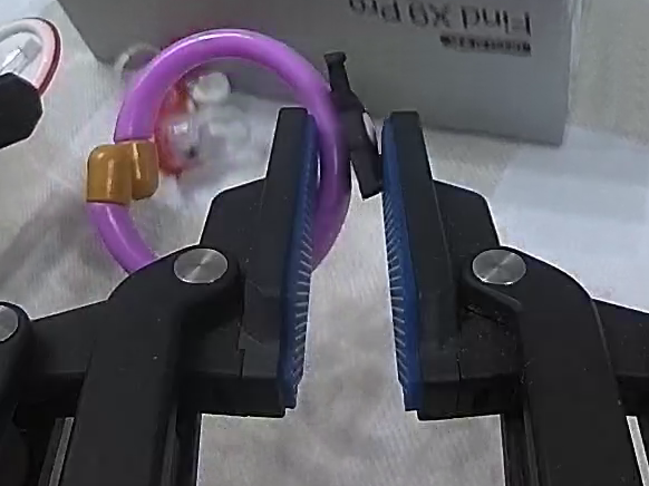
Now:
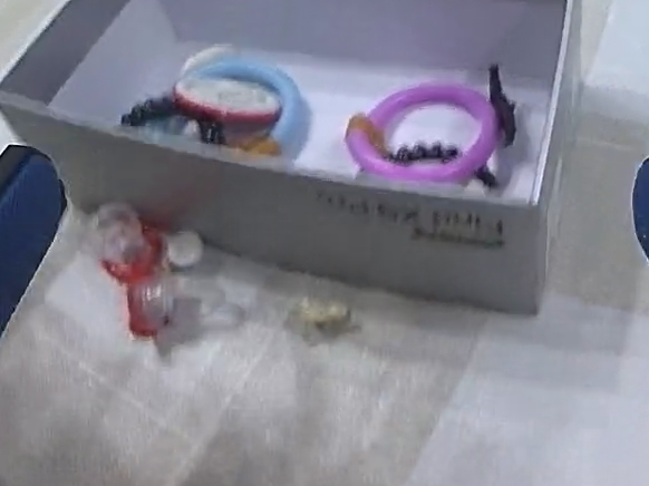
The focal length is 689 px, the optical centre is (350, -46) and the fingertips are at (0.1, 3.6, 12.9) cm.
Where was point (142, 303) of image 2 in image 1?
[169, 139]
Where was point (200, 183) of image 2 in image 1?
[231, 2]
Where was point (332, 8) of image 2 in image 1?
out of view
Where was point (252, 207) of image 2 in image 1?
[281, 26]
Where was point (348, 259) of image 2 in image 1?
[375, 84]
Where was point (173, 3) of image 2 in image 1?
out of view
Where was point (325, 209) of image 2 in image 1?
[355, 17]
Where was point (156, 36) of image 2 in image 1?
out of view
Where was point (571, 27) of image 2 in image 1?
out of view
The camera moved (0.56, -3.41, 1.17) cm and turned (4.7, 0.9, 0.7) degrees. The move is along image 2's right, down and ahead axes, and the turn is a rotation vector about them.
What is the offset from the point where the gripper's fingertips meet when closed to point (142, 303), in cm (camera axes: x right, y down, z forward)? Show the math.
Match in image 1: (169, 139)
Lens distortion: too large to triangulate
Estimated depth ~ 18.7 cm
Right of the camera ~ -6.5 cm
Down from the camera ~ 10.8 cm
From the fingertips = (right, down, depth) - fingertips = (-6.5, 10.8, 18.7) - (0.1, 3.6, 12.9) = (-6.6, 7.2, 5.8) cm
Between the fingers? no
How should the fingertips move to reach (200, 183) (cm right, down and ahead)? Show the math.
Match in image 1: (231, 2)
Lens distortion: too large to triangulate
Estimated depth ~ 18.5 cm
Right of the camera ~ -4.3 cm
Down from the camera ~ 6.5 cm
From the fingertips = (right, down, depth) - fingertips = (-4.3, 6.5, 18.5) - (0.1, 3.6, 12.9) = (-4.4, 2.9, 5.6) cm
Between the fingers? no
